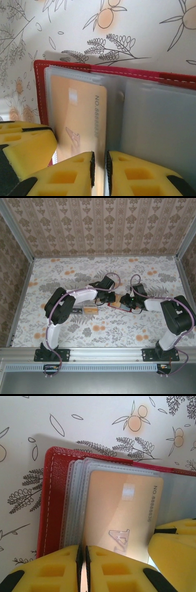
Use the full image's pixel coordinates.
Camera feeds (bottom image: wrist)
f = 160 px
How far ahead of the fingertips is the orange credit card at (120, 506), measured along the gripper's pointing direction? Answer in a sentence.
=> The orange credit card at (120, 506) is 1.5 centimeters ahead.
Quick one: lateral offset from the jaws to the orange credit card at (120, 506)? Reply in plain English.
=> Roughly 2.2 centimeters to the right for the orange credit card at (120, 506).
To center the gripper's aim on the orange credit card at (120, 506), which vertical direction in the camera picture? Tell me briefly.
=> Up, in the image.
